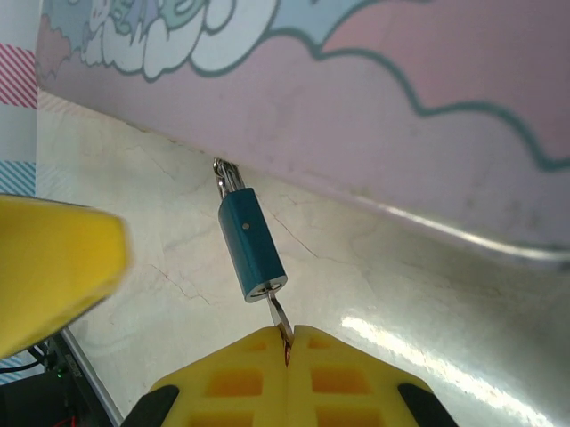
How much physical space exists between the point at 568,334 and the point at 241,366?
8.4 cm

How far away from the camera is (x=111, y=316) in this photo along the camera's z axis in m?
0.315

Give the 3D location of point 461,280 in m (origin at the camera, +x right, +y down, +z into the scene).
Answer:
(0.056, 0.020, 0.107)

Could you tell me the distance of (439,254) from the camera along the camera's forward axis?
0.111 meters

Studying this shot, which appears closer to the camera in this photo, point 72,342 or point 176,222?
point 176,222

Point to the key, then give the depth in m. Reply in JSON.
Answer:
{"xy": [278, 313], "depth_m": 0.087}

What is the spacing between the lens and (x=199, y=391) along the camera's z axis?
0.204 ft

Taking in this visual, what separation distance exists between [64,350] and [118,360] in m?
0.149

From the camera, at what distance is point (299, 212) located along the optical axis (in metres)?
0.153

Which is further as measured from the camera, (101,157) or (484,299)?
(101,157)

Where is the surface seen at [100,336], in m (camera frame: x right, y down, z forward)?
(-0.176, 0.119, 0.338)

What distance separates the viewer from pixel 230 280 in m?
0.189

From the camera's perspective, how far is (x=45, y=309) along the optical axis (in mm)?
99

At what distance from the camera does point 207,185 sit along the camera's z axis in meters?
0.202

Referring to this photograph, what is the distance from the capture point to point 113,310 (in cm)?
31.1

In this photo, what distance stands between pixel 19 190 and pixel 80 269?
606 mm

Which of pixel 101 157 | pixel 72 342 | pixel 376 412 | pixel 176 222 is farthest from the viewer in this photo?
pixel 72 342

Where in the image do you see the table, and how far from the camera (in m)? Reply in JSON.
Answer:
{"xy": [401, 294], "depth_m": 0.121}

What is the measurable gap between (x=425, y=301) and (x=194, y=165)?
15.1cm
